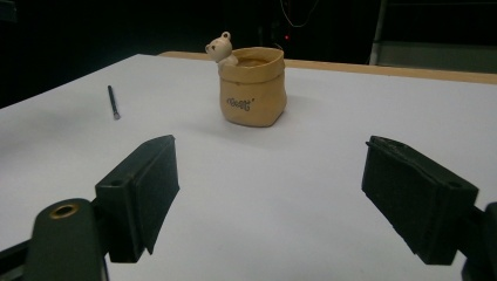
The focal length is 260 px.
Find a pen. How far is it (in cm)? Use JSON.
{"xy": [109, 87], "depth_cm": 47.7}
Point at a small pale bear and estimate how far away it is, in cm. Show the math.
Location: (219, 48)
Edges: (217, 39), (225, 65)
Apparent size = √((225 − 217)² + (65 − 39)²) = 27 px
Real size ≈ 2.8 cm
Distance = focal length × real size ÷ apparent size = 260 × 2.8 ÷ 27 = 27.0 cm
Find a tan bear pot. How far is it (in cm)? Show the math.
Location: (252, 101)
Edges: (221, 88), (284, 85)
Apparent size = √((284 − 221)² + (88 − 85)²) = 63 px
Real size ≈ 7.4 cm
Distance = focal length × real size ÷ apparent size = 260 × 7.4 ÷ 63 = 30.5 cm
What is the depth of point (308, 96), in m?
0.364
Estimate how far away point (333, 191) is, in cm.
21.5
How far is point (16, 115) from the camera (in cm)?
43.2
